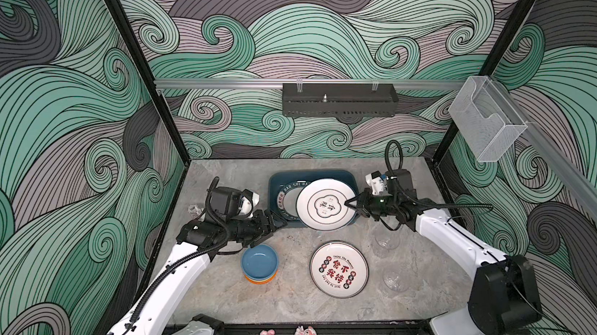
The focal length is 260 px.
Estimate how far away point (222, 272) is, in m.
0.899
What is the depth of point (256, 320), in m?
0.798
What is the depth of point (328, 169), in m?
1.223
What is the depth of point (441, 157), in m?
1.255
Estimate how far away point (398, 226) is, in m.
0.696
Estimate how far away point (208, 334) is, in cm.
62.5
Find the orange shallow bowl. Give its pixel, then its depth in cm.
(259, 282), 81.1 cm
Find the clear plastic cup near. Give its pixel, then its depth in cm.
(394, 281), 87.3 cm
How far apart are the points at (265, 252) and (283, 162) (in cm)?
50.3
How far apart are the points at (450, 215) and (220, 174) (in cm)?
99.8
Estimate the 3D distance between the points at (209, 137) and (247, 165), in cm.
20.7
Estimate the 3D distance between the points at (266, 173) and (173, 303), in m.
0.805
